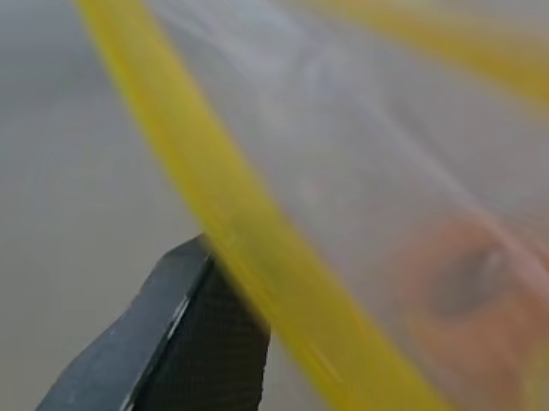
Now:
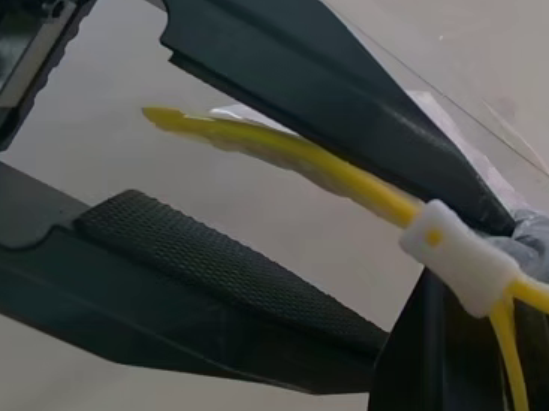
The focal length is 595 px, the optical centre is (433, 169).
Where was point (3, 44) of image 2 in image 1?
out of view
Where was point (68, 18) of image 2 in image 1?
out of view
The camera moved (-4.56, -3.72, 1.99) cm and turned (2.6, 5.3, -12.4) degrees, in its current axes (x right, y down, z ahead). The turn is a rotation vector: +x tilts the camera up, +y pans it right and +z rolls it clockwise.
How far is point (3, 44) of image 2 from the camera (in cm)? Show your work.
Match in image 1: out of view, so can't triangulate
Depth ≈ 8.5 cm
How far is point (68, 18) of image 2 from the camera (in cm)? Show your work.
Match in image 1: out of view, so can't triangulate
Depth ≈ 8.9 cm
